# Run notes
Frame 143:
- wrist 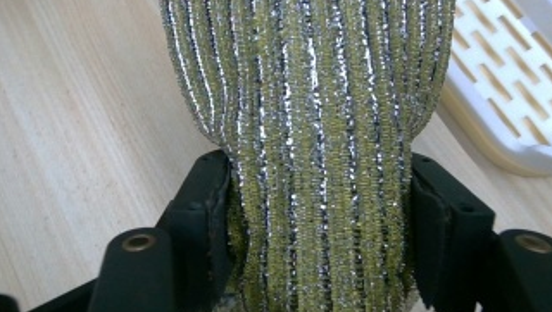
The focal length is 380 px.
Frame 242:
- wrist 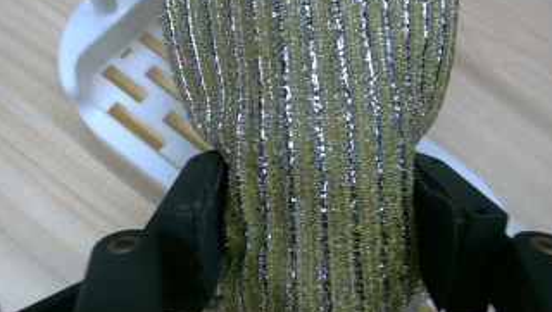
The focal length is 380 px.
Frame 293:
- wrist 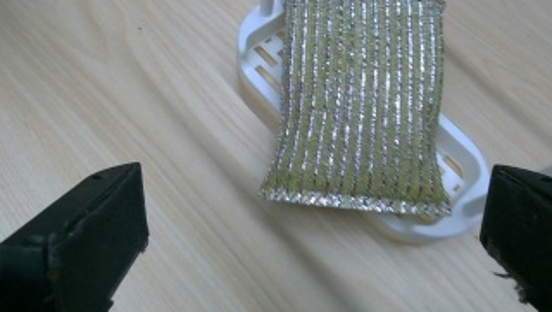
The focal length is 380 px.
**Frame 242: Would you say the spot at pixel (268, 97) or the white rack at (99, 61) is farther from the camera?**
The white rack at (99, 61)

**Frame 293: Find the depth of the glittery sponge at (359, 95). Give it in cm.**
19.4 centimeters

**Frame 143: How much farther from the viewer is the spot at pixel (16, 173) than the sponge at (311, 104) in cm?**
10.0 centimeters

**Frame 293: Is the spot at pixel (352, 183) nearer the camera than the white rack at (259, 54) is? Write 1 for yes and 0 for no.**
1

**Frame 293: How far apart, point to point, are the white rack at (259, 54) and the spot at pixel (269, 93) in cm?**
3.0 centimeters

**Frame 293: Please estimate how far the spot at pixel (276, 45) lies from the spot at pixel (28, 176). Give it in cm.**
15.9 centimeters

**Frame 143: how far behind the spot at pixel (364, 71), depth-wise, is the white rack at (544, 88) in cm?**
10.3 centimeters

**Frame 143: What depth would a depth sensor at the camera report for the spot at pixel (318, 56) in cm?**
7.7 centimeters

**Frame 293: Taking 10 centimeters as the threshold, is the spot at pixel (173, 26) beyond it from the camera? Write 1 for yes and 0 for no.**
1

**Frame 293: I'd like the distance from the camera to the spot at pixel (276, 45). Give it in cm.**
23.0 centimeters

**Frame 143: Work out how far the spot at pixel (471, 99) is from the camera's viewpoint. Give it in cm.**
17.6 centimeters

